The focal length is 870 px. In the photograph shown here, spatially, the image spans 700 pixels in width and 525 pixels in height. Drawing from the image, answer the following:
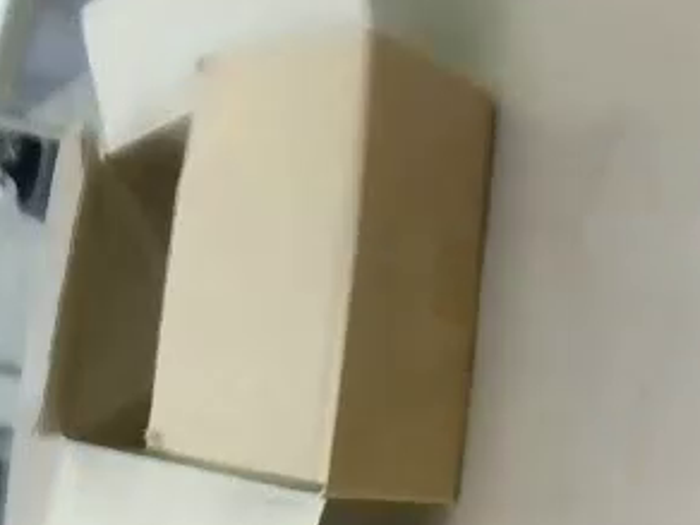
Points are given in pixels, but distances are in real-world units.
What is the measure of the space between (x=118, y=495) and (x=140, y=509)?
0.037 meters

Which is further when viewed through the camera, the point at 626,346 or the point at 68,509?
the point at 68,509

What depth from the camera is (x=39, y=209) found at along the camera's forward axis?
2.552m

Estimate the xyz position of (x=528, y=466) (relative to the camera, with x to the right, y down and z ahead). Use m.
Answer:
(0.095, 0.106, 0.442)

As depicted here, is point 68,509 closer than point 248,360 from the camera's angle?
No

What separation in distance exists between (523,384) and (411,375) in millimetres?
62

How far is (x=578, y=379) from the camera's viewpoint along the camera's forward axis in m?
0.430

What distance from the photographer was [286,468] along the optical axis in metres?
0.421

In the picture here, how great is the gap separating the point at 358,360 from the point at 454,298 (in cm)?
8.0

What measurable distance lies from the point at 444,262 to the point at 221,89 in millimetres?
162

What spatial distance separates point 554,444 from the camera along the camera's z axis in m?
0.432

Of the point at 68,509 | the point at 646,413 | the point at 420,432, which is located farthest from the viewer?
the point at 68,509

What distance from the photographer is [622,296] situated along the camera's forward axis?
0.422 meters

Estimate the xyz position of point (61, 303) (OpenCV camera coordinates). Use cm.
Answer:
(-23.0, 2.9, 66.3)

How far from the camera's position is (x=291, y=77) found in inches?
18.49

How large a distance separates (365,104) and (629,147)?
0.454ft

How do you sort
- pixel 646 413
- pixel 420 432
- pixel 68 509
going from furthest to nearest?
pixel 68 509 > pixel 420 432 > pixel 646 413

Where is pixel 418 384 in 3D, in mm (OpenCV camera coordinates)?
(37, 65, 456)

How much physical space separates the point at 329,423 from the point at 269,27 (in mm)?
255

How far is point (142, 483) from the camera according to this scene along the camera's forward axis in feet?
1.813

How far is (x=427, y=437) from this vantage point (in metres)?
0.460

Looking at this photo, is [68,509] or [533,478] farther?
[68,509]

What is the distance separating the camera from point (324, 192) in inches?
17.38
